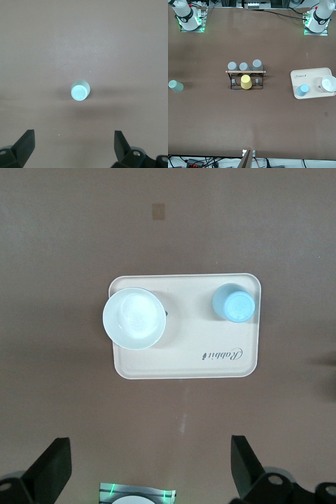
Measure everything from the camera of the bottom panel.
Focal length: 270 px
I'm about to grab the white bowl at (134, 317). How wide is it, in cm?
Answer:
I'd say 12.2 centimetres.
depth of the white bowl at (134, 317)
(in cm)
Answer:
It's 55.1 centimetres away.
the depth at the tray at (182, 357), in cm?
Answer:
Somewhere near 58.9 centimetres.
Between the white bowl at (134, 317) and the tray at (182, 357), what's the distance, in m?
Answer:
Looks like 0.135 metres.
